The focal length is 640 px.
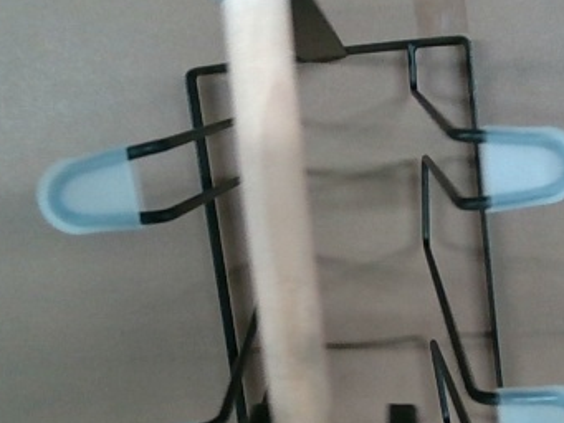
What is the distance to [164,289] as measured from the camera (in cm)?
33.4

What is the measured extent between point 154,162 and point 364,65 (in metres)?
0.113

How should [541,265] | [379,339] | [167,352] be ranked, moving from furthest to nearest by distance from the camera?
[167,352] → [379,339] → [541,265]

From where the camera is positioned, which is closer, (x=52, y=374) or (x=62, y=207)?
(x=62, y=207)

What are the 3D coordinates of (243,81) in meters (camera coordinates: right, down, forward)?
(-0.007, -0.026, 0.131)

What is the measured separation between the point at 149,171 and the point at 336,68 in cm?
10.4

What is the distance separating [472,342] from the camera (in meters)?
0.309

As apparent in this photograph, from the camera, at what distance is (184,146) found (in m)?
0.321

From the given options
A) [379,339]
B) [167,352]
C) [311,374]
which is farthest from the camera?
[167,352]

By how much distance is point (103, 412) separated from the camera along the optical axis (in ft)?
1.150

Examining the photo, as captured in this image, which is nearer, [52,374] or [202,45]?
[202,45]

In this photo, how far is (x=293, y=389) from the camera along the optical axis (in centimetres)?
14.0

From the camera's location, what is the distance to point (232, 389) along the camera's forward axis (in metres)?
0.305

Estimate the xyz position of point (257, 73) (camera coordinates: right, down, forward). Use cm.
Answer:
(-0.5, -2.8, 13.0)

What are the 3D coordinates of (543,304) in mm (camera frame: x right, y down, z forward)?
(128, 46, 300)

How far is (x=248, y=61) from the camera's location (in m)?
0.130

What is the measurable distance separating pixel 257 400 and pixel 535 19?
23.1cm

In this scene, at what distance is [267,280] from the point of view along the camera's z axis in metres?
0.136

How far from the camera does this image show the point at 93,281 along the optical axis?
0.340 metres

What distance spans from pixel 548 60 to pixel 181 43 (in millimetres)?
174

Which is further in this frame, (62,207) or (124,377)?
(124,377)

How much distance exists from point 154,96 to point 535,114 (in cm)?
18.2

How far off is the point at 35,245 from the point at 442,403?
0.220 meters
